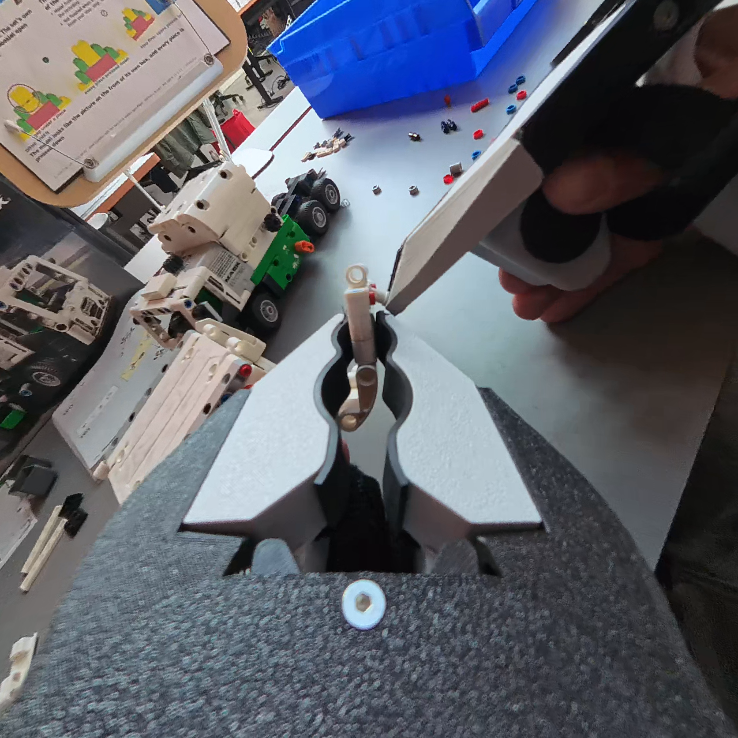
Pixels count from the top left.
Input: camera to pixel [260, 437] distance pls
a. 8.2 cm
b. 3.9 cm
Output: a
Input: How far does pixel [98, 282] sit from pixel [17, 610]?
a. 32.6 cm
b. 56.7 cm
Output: a
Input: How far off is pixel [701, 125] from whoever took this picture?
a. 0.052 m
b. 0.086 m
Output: b
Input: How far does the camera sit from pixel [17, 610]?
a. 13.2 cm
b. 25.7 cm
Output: b
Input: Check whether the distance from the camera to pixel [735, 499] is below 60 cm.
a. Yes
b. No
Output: a
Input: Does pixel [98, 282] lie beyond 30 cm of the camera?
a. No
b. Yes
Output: b
